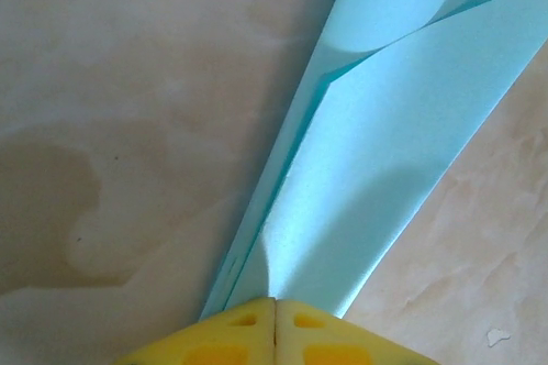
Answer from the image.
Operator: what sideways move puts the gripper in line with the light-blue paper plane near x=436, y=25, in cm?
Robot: right by 4.0
